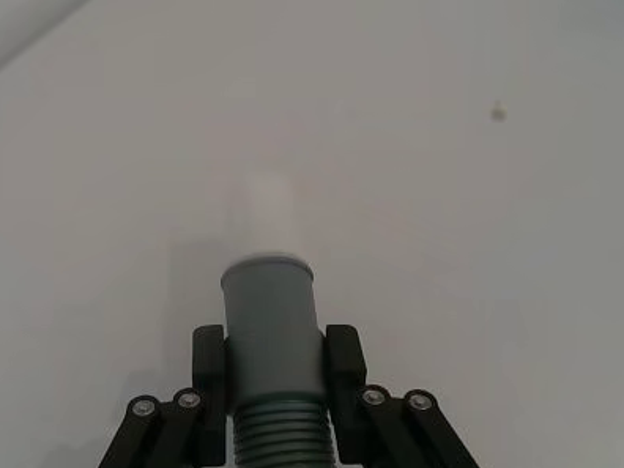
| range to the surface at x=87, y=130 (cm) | 22 |
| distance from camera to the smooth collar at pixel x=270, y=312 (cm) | 16 |
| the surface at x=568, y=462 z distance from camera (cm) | 17 |
